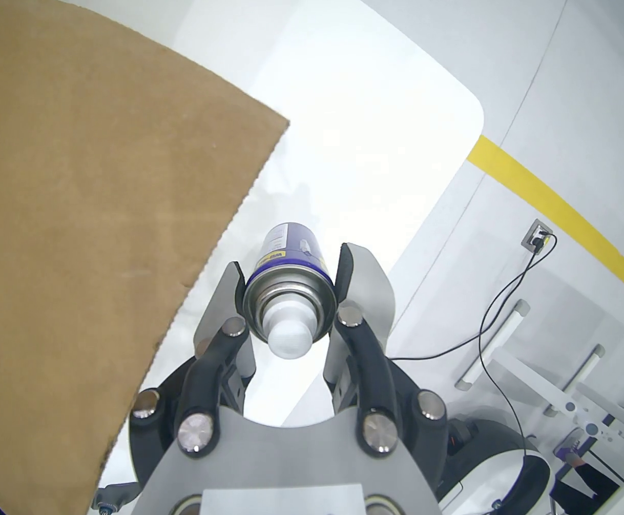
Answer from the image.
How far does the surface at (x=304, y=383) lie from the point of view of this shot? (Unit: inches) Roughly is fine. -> around 13 inches
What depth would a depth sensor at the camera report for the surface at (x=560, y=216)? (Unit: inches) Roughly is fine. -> around 38 inches
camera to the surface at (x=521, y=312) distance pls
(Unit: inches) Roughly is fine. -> around 40 inches
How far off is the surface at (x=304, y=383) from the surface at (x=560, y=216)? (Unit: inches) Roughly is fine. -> around 49 inches
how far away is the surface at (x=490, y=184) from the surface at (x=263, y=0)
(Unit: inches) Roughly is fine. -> around 38 inches
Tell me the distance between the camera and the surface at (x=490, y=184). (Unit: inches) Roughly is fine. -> around 35 inches
